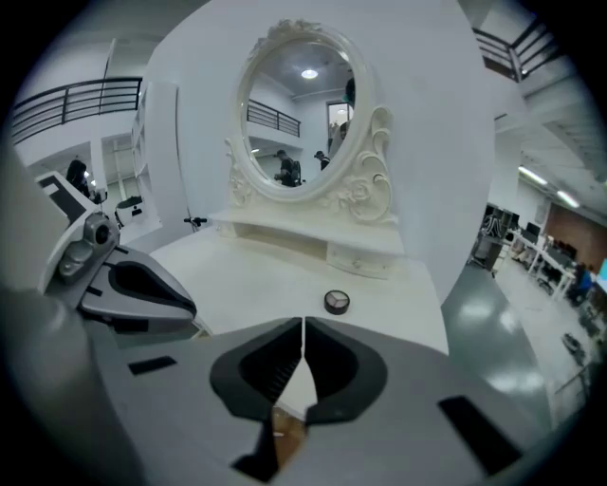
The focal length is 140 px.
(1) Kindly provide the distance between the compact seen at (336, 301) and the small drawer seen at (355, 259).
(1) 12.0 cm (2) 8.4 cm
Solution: 1
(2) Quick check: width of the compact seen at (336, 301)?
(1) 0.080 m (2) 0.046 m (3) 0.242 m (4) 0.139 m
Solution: 2
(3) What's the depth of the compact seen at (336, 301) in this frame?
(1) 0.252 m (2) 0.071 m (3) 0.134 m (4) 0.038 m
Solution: 1
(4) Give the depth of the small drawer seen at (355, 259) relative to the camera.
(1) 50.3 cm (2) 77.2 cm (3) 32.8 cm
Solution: 3
